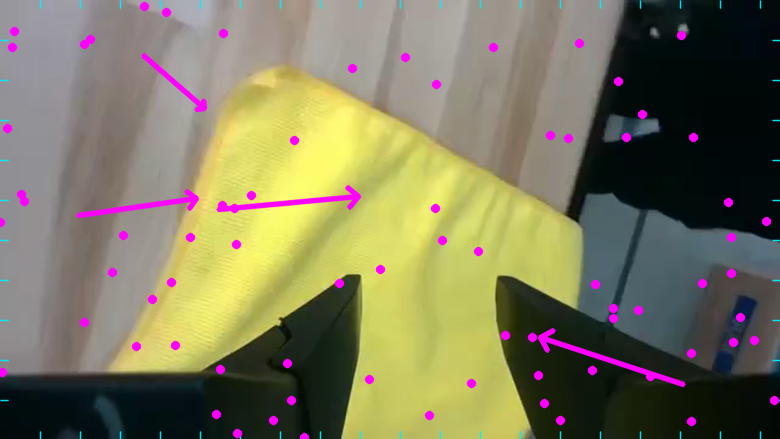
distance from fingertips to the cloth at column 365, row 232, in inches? 4.8 inches.
